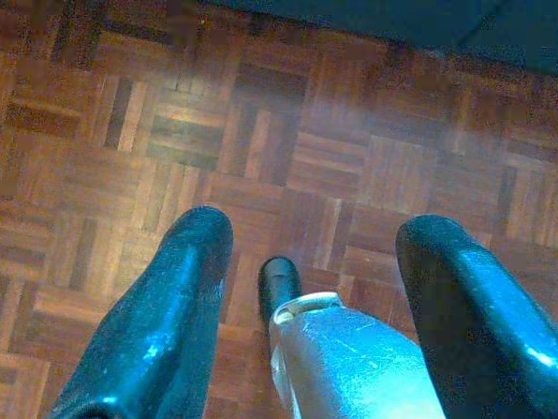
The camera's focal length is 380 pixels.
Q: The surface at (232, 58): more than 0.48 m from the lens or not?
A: Yes.
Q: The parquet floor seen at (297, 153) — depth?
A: 0.672 m.
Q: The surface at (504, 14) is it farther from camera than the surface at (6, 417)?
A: No.
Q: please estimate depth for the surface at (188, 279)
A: 0.066 m.
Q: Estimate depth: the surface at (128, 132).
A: 0.666 m.
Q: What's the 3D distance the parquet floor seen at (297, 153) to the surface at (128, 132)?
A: 0.297 m.
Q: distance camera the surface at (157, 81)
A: 0.670 m.
